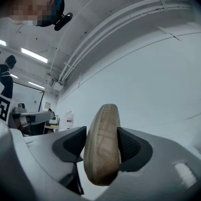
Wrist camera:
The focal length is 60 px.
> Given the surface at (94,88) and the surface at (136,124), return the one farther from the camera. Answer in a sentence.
Between the surface at (94,88) and the surface at (136,124), the one lying at greater depth is the surface at (94,88).
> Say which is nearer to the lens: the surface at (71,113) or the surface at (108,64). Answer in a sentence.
In this photo, of the surface at (71,113) and the surface at (108,64), the one closer to the camera is the surface at (108,64).
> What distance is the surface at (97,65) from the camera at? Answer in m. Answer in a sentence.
The distance from the camera to the surface at (97,65) is 1.35 m.
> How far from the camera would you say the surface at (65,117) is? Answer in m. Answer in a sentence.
As far as I can tell, the surface at (65,117) is 1.33 m from the camera.
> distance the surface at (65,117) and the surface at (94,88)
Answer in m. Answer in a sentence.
The Euclidean distance from the surface at (65,117) to the surface at (94,88) measures 1.03 m.
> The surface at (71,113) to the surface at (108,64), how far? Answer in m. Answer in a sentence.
The direct distance between the surface at (71,113) and the surface at (108,64) works out to 1.45 m.
